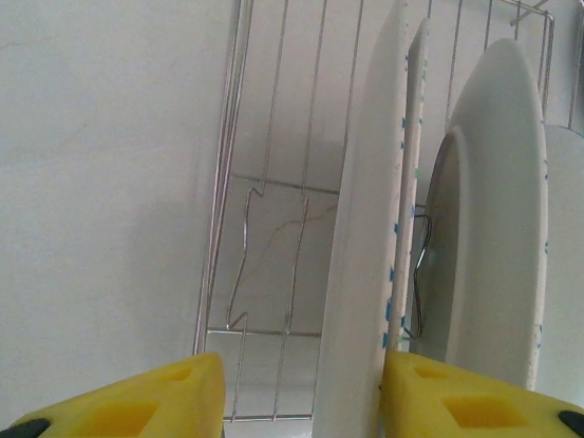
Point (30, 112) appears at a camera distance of 27.1 cm.
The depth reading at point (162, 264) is 29.7 cm.
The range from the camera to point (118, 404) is 7.1 cm.
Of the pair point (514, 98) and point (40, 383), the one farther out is point (40, 383).
